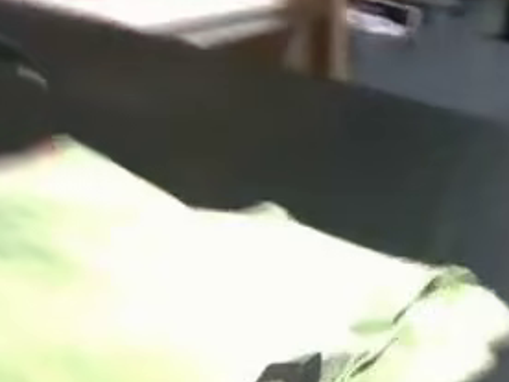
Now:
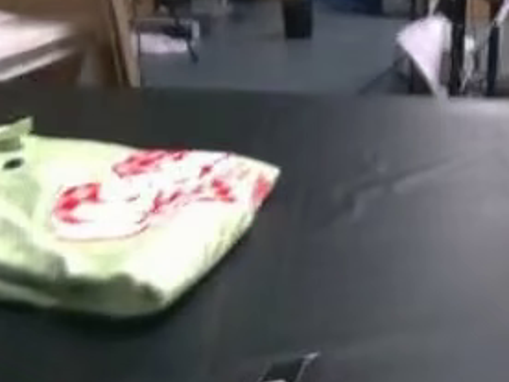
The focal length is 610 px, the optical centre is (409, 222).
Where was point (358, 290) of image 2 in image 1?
out of view
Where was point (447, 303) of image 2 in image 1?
out of view
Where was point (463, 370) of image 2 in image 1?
out of view
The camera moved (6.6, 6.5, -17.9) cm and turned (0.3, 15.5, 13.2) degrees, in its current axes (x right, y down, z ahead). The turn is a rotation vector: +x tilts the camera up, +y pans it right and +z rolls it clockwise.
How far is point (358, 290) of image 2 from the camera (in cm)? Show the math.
In image 1: out of view, so can't triangulate
Estimated depth ≈ 40.5 cm
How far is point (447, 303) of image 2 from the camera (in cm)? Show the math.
In image 1: out of view, so can't triangulate
Estimated depth ≈ 39.5 cm
